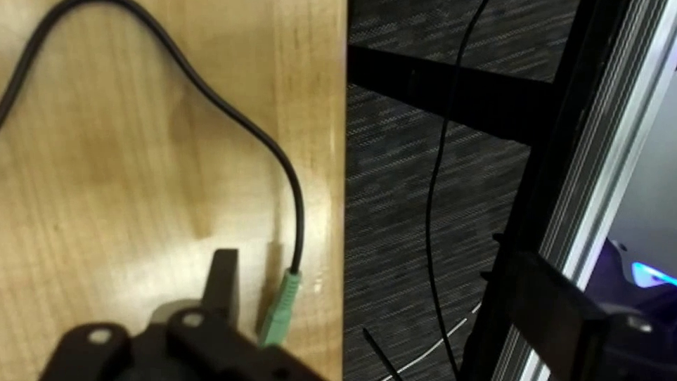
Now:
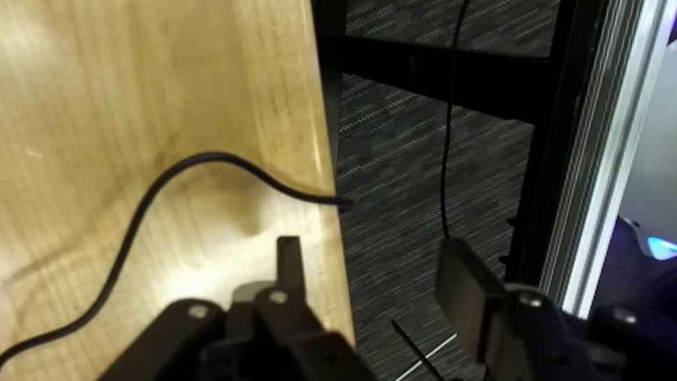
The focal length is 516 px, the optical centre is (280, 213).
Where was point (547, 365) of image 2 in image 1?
on the gripper
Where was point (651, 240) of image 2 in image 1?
[635, 266]
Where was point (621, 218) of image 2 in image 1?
[609, 240]
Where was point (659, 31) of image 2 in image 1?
[670, 54]
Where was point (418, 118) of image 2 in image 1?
[409, 138]
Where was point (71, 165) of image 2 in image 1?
[73, 66]
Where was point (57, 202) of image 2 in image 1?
[53, 105]
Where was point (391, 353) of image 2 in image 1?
[353, 369]
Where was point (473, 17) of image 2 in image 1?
[473, 47]
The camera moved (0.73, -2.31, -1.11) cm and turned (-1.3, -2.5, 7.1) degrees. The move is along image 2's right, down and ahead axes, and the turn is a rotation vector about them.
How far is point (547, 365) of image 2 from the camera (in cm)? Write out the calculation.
Same point in image 1: it moves with the camera, so can't triangulate
Estimated depth ~ 9.3 cm
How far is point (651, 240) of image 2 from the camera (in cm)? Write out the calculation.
Same point in image 1: (635, 266)
Lens distortion: small
Without the rotation = (635, 266) rotated by (1.3, 2.5, -7.1) degrees = (672, 209)
Parallax in y = 209 - 240 = -31 px
Pixels from centre = 209 - 213 = -4 px
Depth = (focal length * move down - pixels from centre * move ahead) / parallax = (516 * (-2.31) - (-4) * (-1.11)) / (-31) = (-1191.96 - 4.44) / (-31) = -1196.4 / (-31) = 38.6 cm
